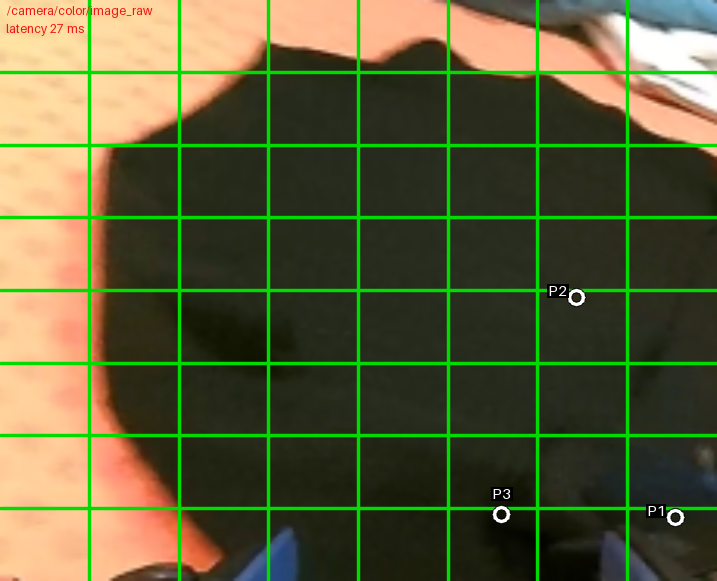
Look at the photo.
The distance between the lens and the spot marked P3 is 29.1 cm.
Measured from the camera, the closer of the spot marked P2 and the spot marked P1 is the spot marked P1.
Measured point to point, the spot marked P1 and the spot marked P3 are 7.9 cm apart.
